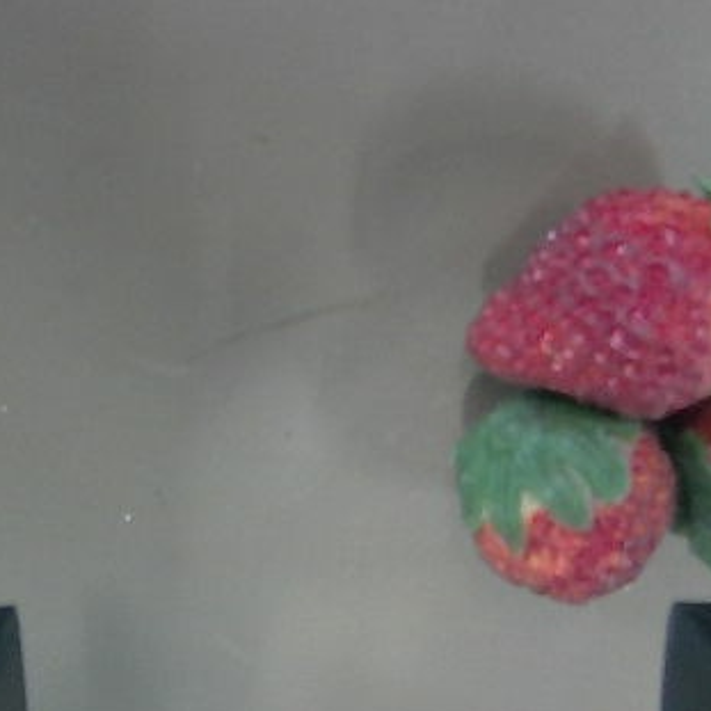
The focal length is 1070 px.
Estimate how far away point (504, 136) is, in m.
0.147
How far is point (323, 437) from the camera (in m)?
0.173
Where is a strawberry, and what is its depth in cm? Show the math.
Position in the image: (638, 309)
Opposite edges: (579, 208), (661, 417)
Span in pixels = sqrt((661 - 579)^2 + (417 - 208)^2) = 225 px
True span ≈ 3.0 cm
Distance from the camera = focal length * true span / span in pixels = 1070 * 3.0 / 225 = 14.3 cm
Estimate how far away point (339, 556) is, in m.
0.187
